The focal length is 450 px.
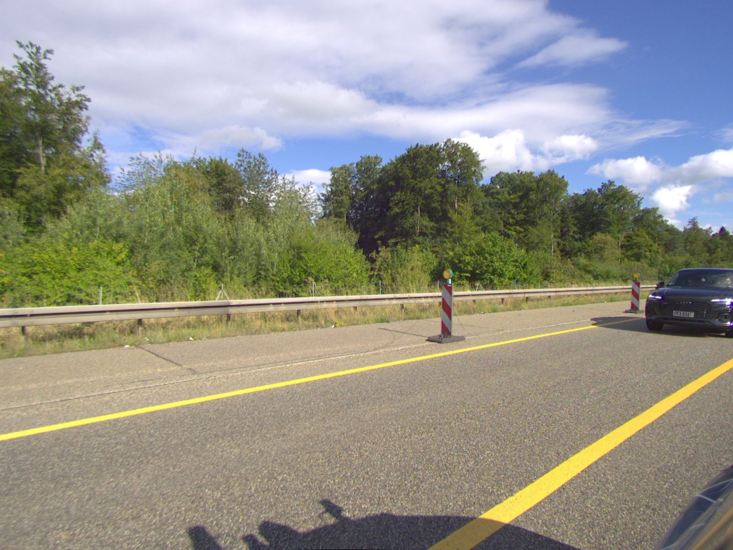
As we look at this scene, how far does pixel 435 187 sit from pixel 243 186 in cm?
3753

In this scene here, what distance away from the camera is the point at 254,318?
35.0 feet

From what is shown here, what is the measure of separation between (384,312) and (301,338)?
13.0 feet

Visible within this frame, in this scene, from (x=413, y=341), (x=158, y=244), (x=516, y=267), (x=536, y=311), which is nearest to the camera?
(x=413, y=341)

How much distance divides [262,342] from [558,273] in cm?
3410

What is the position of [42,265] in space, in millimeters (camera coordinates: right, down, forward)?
(-11892, -355, 16148)

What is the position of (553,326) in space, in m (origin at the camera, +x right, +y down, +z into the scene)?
(4.95, 1.31, 12.33)

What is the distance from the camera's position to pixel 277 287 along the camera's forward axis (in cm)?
2192

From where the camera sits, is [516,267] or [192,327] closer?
[192,327]

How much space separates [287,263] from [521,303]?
9982 millimetres

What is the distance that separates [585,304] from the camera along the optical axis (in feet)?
67.3

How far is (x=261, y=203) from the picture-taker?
2101 inches

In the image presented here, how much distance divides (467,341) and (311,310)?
17.0ft

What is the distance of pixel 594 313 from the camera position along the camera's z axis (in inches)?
638

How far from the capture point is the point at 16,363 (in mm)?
6627

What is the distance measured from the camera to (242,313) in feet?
38.7

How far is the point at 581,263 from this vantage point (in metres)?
47.0

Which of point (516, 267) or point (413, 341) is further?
point (516, 267)

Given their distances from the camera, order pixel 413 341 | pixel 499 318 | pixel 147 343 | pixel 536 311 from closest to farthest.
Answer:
pixel 147 343 < pixel 413 341 < pixel 499 318 < pixel 536 311

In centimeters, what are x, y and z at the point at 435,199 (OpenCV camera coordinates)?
(1201, -1275, 7983)

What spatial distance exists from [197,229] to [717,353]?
2486 centimetres

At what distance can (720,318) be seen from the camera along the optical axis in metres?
10.9

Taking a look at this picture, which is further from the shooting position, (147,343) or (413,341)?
(413,341)
